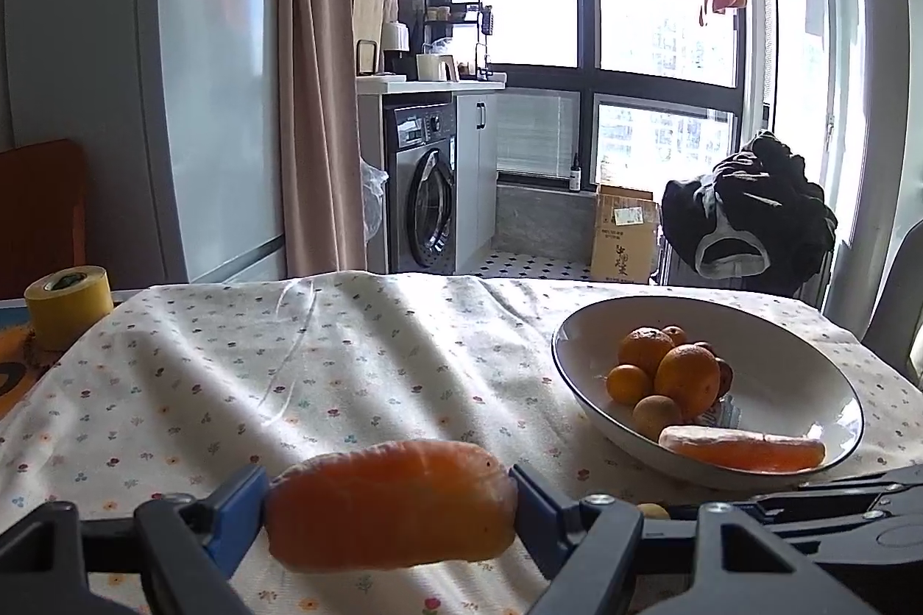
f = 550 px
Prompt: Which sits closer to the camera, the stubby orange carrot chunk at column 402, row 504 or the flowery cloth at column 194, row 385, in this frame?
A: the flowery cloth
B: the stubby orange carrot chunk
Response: B

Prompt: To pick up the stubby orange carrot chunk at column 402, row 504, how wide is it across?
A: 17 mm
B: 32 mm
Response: B

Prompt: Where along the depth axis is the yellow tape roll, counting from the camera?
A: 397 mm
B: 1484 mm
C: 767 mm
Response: A

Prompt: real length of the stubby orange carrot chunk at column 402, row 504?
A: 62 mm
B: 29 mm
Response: A

